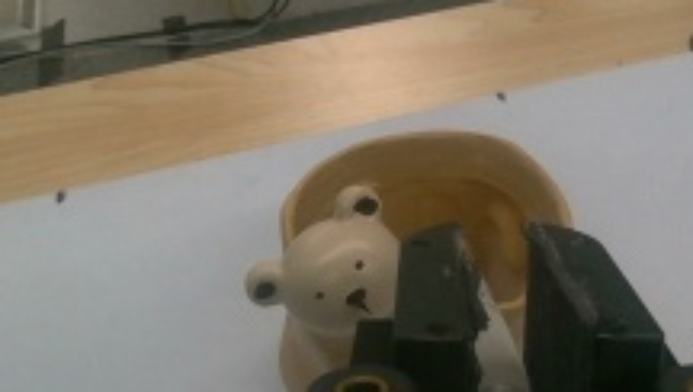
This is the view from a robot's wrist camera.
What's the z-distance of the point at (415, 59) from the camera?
388 mm

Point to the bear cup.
(344, 274)

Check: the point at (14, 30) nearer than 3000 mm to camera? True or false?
true

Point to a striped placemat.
not in frame

